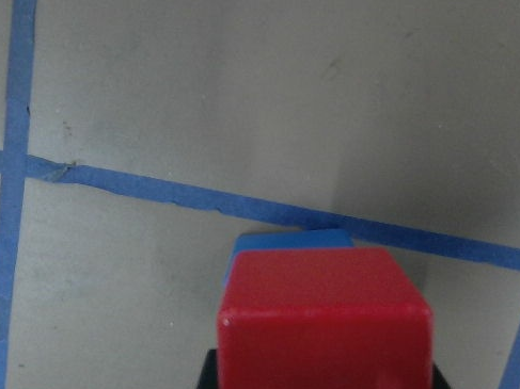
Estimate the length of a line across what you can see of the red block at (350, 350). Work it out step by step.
Physical span ≈ 5.0 cm
Edge pixels: (218, 350), (430, 350)
Apparent span = 430 - 218 = 212 px
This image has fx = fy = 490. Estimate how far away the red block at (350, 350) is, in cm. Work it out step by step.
Depth = focal length × physical span / apparent span = 490 × 5.0 / 212 = 11.6 cm
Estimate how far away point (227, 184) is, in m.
0.213
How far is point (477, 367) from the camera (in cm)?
23.3
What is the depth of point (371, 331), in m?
0.115
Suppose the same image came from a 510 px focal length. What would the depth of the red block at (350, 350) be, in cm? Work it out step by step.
Depth = focal length × physical span / apparent span = 510 × 5.0 / 212 = 12.0 cm
